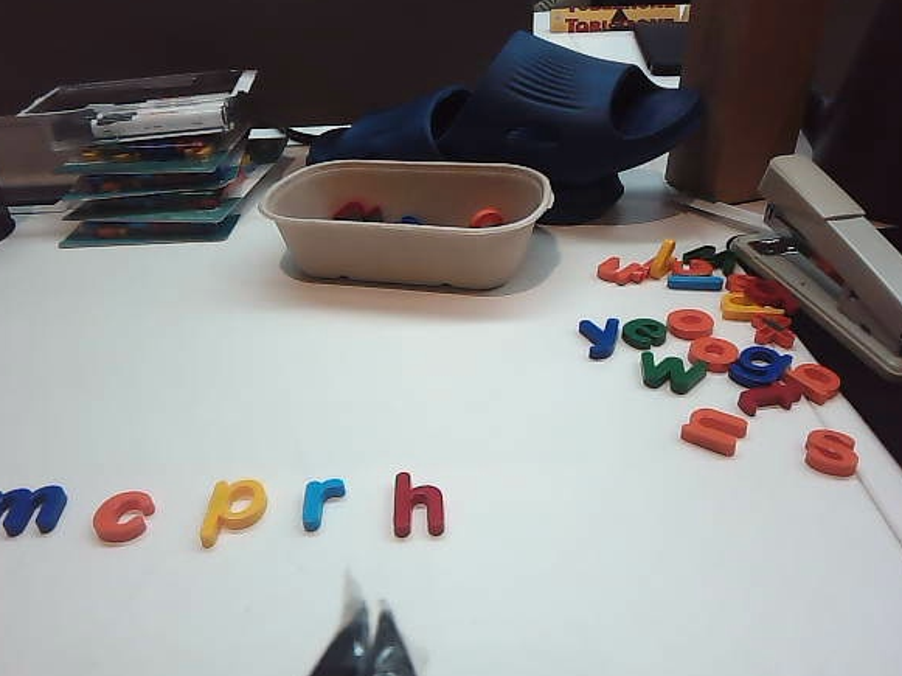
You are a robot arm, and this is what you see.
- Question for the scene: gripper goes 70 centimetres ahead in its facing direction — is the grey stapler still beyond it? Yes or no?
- no
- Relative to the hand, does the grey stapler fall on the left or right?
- right
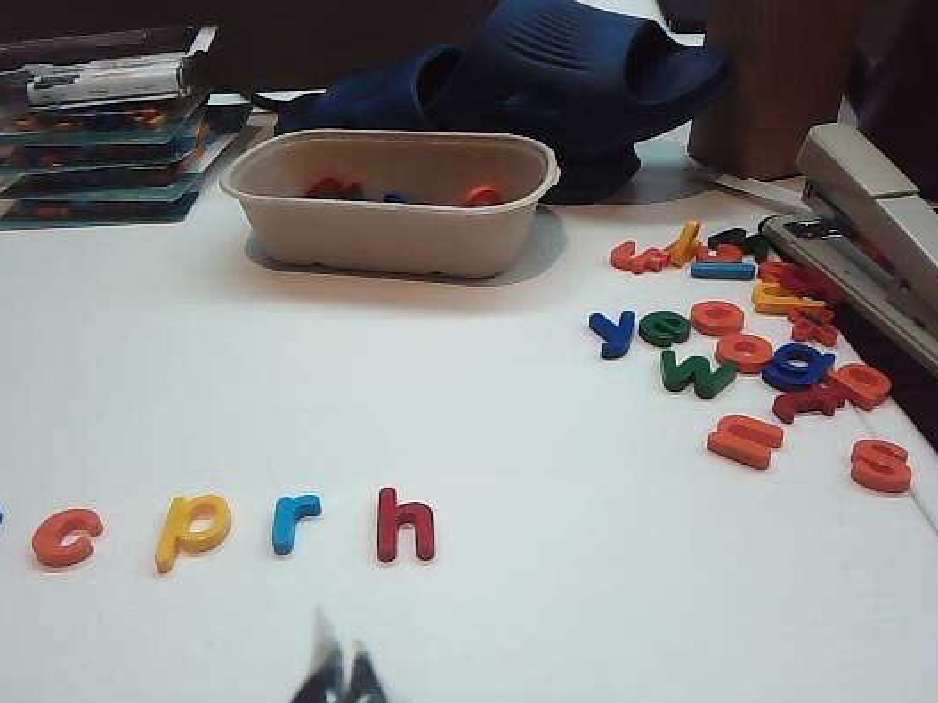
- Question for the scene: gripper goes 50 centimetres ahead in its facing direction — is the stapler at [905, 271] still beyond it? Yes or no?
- no
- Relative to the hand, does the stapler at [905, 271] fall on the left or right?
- right
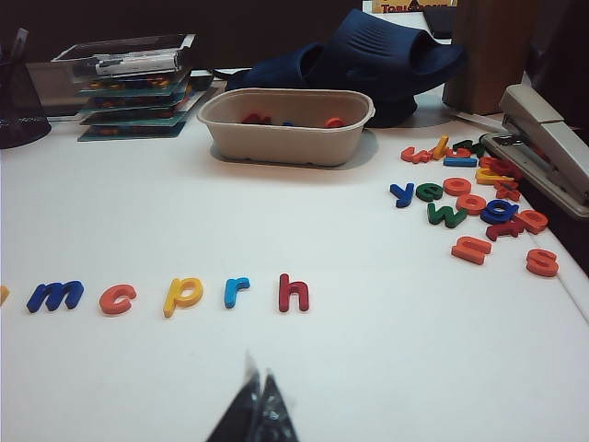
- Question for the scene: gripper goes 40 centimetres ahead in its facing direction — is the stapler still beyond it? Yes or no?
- no
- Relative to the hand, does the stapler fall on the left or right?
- right
